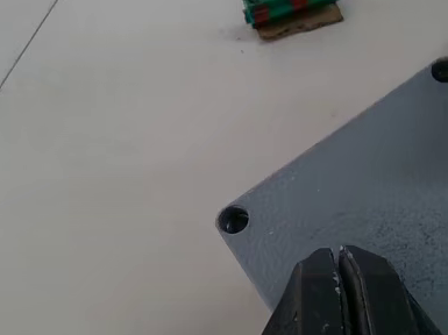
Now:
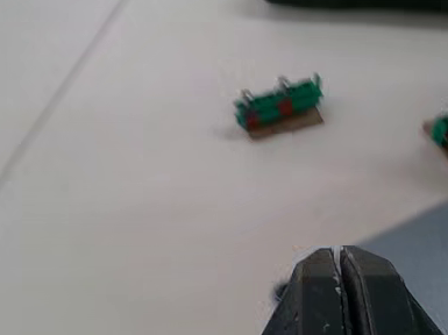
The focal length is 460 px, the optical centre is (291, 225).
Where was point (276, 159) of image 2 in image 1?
[289, 62]
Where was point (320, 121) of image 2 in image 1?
[340, 19]
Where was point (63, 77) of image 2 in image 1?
out of view
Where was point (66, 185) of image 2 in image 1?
[63, 95]
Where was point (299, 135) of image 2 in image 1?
[316, 34]
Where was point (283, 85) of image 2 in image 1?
out of view
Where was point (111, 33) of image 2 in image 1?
out of view
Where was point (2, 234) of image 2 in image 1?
out of view
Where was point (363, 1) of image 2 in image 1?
out of view
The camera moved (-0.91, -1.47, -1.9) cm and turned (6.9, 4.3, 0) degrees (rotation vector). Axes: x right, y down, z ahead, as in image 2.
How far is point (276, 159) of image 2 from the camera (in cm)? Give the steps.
Match in image 1: (289, 62)
Lens distortion: small
With the camera's turn undone = (289, 62) rotated by (-6.9, -4.3, 0) degrees = (255, 122)
Disparity in y = 122 - 159 = -37 px
Pixels from centre = 122 - 225 = -103 px
Depth = (focal length × move down - pixels from centre × move ahead) / disparity = (460 × (-1.47) - (-103) × (-1.9)) / (-37) = (-676.2 - 195.7) / (-37) = -871.9 / (-37) = 23.6 cm
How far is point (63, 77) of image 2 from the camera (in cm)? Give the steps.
Match in image 1: out of view, so can't triangulate
Depth by eye ≈ 26.6 cm
